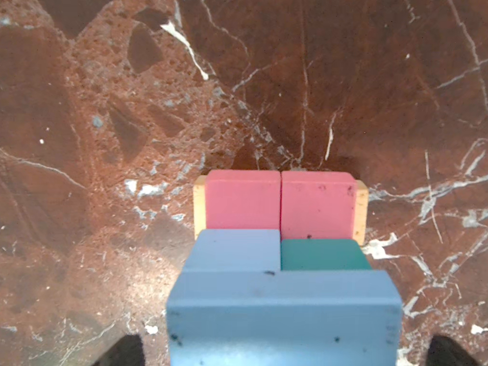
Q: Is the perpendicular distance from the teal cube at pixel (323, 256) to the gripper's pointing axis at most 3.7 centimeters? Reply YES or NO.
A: YES
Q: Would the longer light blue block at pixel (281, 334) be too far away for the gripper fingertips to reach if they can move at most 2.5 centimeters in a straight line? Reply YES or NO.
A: NO
